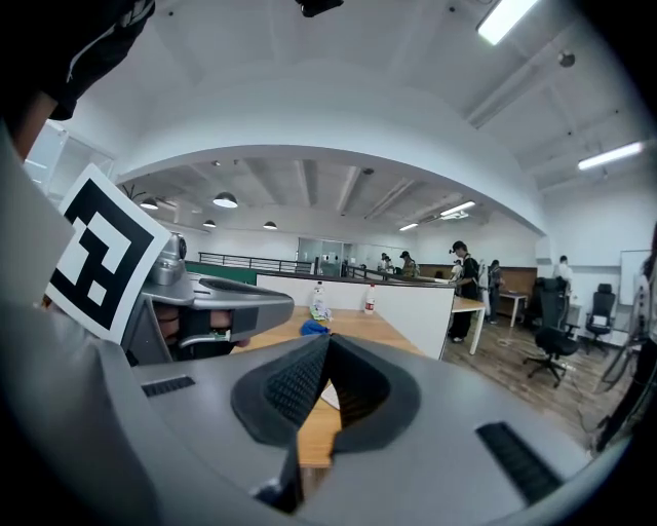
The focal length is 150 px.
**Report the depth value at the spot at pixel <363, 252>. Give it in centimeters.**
549.3cm

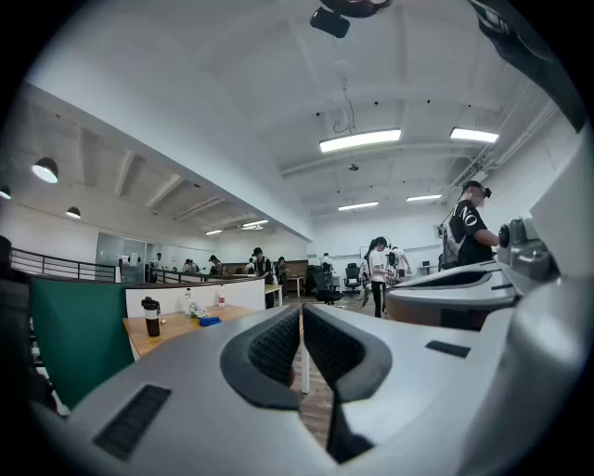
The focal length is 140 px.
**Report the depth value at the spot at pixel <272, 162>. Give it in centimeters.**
290.1cm

